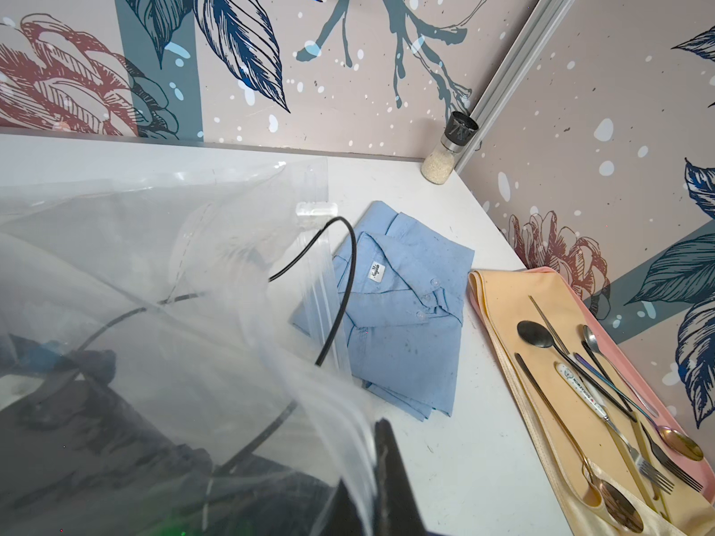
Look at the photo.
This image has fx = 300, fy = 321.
Could you check which is nearer to the camera, the point at 582,347 or the folded light-blue shirt located at 402,316?
Answer:
The folded light-blue shirt located at 402,316.
Distance from the point at 672,335 to the point at 607,315?
Answer:
8.9 cm.
Looking at this photo, what's the depth of the point at 672,335?
Answer:
46.3 cm.
Which of the two, the point at 570,463 or the point at 656,455, is further from the camera?
Answer:
The point at 656,455.
The folded light-blue shirt located at 402,316 is how far from the point at 582,347?
Answer:
35.5 cm.
I need to know which is nearer the camera, the point at 607,315 or the point at 204,179.
Answer:
The point at 204,179.
What's the spatial distance between the point at 570,463 and the point at 660,431?
Answer:
22.9 cm.
Range to the point at 660,431?
Answer:
45.2 cm.
